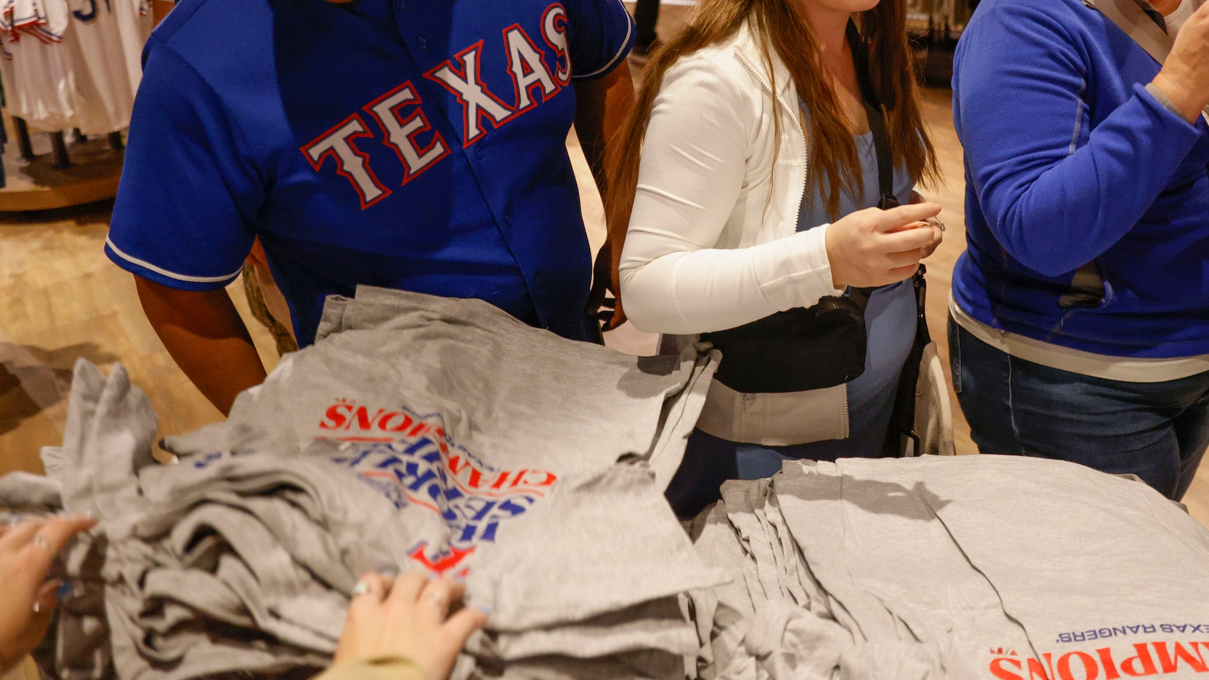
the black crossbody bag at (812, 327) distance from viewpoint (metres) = 1.38
